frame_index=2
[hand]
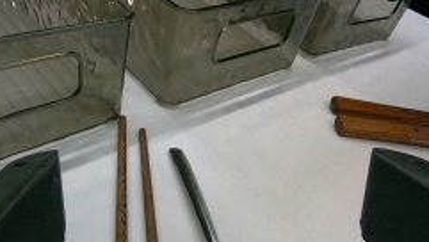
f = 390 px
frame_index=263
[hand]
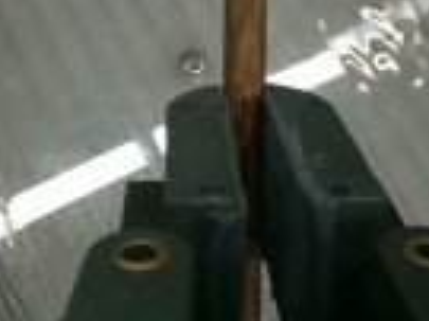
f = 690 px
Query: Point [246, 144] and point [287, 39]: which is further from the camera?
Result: Point [287, 39]
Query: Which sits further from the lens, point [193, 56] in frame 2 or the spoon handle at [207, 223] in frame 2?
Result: Point [193, 56] in frame 2
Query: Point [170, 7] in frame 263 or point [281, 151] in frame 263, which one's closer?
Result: Point [281, 151] in frame 263
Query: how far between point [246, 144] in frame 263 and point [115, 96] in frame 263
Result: 12.4 cm
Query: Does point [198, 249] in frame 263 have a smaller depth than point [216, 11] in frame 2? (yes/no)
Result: Yes
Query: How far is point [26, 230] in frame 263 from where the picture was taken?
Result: 19.6 cm
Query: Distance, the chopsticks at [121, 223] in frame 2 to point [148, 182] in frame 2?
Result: 3.3 cm
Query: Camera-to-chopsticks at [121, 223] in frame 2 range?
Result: 19.8 cm
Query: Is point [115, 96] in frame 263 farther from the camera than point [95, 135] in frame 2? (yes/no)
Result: No
